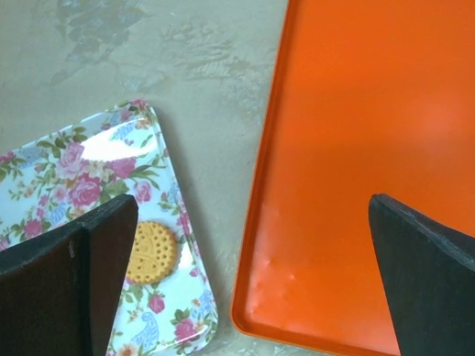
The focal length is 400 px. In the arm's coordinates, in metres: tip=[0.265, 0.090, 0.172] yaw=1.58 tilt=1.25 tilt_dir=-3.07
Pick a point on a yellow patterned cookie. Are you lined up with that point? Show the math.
Yellow patterned cookie: at (152, 258)
Going straight down, the gripper lands at: (296, 253)
Error right in the picture ≈ -0.108 m
Error up in the picture ≈ -0.003 m
Picture right, in the arm's axes = (cos(yaw), sin(yaw)) = (cos(1.58), sin(1.58)) = (-0.009, 1.000)
Picture up, in the arm's axes = (-sin(yaw), cos(yaw)) = (-1.000, -0.009)
Move = error right · picture right + error up · picture up = -0.108 · (-0.009, 1.000) + (-0.003) · (-1.000, -0.009) = (0.004, -0.108) m
Goal = tip + move = (0.265, 0.090) + (0.004, -0.108) = (0.269, -0.018) m
Distance to move = √(0.004² + (-0.108)²) = 0.108 m
Lined up (within 0.02 m)? 0.108 ≥ 0.02, so no
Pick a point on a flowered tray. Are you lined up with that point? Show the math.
Flowered tray: at (38, 186)
Going straight down, the gripper lands at: (296, 253)
Error right in the picture ≈ -0.225 m
Error up in the picture ≈ 0.062 m
Picture right, in the arm's axes = (cos(yaw), sin(yaw)) = (cos(1.58), sin(1.58)) = (-0.009, 1.000)
Picture up, in the arm's axes = (-sin(yaw), cos(yaw)) = (-1.000, -0.009)
Move = error right · picture right + error up · picture up = -0.225 · (-0.009, 1.000) + 0.062 · (-1.000, -0.009) = (-0.060, -0.226) m
Goal = tip + move = (0.265, 0.090) + (-0.060, -0.226) = (0.205, -0.136) m
Distance to move = √((-0.060)² + (-0.226)²) = 0.234 m
Lined up (within 0.02 m)? 0.234 ≥ 0.02, so no
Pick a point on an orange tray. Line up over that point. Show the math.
Orange tray: at (403, 118)
Going straight down, the gripper lands at: (296, 253)
Error right in the picture ≈ 0.090 m
Error up in the picture ≈ 0.102 m
Picture right, in the arm's axes = (cos(yaw), sin(yaw)) = (cos(1.58), sin(1.58)) = (-0.009, 1.000)
Picture up, in the arm's axes = (-sin(yaw), cos(yaw)) = (-1.000, -0.009)
Move = error right · picture right + error up · picture up = 0.090 · (-0.009, 1.000) + 0.102 · (-1.000, -0.009) = (-0.103, 0.089) m
Goal = tip + move = (0.265, 0.090) + (-0.103, 0.089) = (0.162, 0.179) m
Distance to move = √((-0.103)² + 0.089²) = 0.136 m
Lined up already (within 0.02 m)? 0.136 ≥ 0.02, so no
